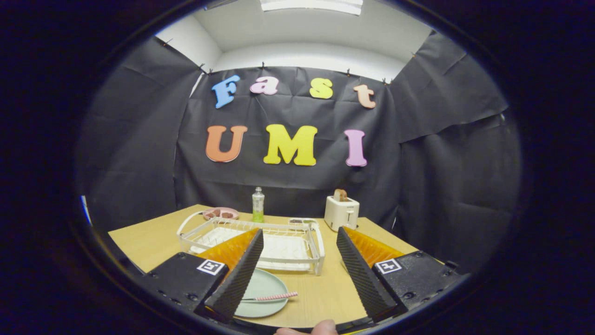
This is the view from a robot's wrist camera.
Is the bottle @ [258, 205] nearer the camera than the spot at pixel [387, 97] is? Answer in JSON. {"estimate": true}
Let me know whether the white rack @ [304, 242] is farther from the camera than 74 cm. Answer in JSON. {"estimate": false}
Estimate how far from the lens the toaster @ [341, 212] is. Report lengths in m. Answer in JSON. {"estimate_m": 0.633}
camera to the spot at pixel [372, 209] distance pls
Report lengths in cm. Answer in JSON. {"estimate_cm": 90.5}
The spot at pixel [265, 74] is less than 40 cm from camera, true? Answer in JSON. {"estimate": false}
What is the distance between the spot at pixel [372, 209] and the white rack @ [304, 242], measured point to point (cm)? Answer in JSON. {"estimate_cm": 62.0}
